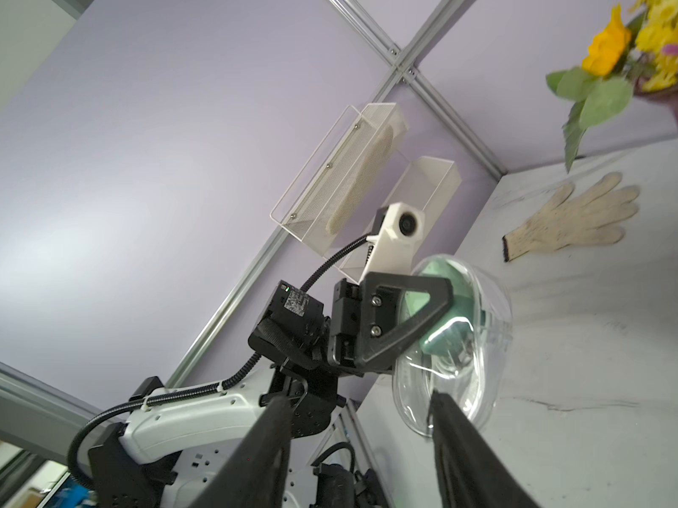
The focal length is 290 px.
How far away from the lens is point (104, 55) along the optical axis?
0.59 metres

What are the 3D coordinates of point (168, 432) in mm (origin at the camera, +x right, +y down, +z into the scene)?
(-194, 191, 346)

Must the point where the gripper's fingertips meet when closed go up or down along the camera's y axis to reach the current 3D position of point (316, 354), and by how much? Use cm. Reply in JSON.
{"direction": "down", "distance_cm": 4.2}

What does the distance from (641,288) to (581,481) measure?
234mm

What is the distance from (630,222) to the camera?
399 mm

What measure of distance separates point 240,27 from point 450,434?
2.590 feet

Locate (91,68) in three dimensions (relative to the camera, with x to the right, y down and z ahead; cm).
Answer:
(-48.9, -34.3, 59.2)

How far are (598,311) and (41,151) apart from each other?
3.269 feet

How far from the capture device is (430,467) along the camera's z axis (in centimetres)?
45.7

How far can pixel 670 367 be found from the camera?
0.28 metres

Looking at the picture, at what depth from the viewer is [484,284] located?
164 millimetres

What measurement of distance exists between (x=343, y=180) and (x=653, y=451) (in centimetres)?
52.1

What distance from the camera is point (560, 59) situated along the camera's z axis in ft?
1.53

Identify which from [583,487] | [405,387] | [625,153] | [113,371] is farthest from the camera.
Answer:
[113,371]

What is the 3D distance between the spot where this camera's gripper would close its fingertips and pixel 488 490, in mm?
45

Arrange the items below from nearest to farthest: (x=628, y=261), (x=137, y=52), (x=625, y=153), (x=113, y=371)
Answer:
(x=628, y=261) < (x=625, y=153) < (x=137, y=52) < (x=113, y=371)

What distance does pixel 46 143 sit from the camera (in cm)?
59.2

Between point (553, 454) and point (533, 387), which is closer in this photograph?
point (553, 454)

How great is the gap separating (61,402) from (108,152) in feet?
1.60

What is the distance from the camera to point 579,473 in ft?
0.99

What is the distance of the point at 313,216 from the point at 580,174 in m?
0.56

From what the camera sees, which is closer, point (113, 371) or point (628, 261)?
point (628, 261)

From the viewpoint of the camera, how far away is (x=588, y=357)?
1.156 feet

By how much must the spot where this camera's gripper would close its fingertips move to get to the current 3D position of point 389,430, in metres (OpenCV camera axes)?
(0.097, 0.286, 0.484)

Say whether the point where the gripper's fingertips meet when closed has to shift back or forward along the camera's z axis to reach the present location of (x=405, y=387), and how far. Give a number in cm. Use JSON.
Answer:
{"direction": "forward", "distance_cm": 9.9}

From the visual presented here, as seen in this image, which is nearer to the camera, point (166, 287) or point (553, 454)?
point (553, 454)

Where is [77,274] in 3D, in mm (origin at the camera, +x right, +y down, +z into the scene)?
(-534, 39, 624)
